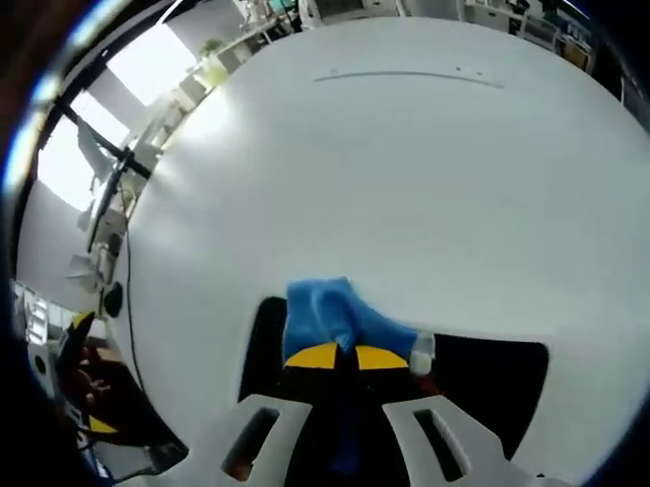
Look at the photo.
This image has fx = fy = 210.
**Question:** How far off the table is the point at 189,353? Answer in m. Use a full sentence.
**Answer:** Measured up from the table, the point at 189,353 is at 0.000 m.

